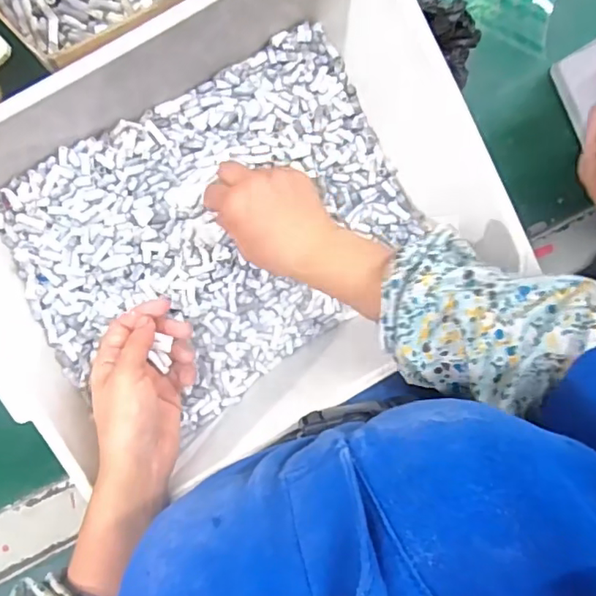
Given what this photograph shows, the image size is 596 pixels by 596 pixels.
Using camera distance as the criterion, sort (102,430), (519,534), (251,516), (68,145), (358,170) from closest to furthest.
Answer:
1. (519,534)
2. (251,516)
3. (102,430)
4. (68,145)
5. (358,170)

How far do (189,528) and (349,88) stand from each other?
0.382 meters

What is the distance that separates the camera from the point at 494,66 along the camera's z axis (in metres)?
0.516

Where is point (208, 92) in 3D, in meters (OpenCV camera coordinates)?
(-0.076, -0.170, 0.464)

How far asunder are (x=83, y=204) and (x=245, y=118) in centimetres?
15.2

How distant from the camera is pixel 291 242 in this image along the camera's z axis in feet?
1.321

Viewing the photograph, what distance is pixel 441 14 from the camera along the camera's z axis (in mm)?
412

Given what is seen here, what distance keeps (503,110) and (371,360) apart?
0.890 ft

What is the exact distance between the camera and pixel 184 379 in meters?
0.390

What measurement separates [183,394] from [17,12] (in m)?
0.298

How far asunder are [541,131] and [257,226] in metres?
0.299

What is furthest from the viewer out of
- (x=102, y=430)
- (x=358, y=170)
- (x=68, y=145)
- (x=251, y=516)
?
(x=358, y=170)

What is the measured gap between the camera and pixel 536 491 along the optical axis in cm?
19.5

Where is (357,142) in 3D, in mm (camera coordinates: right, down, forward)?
(49, -131, 488)

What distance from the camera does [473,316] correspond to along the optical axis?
322 mm

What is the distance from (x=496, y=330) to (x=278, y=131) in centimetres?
25.4

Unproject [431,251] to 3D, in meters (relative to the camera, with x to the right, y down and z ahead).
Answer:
(0.081, -0.028, 0.353)

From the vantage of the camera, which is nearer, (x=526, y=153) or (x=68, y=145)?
(x=68, y=145)

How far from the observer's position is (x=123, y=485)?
0.332m

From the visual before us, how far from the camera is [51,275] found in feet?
1.381

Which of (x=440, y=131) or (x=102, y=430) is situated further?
(x=440, y=131)

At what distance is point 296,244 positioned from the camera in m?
0.403

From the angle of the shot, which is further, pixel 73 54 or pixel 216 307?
pixel 216 307
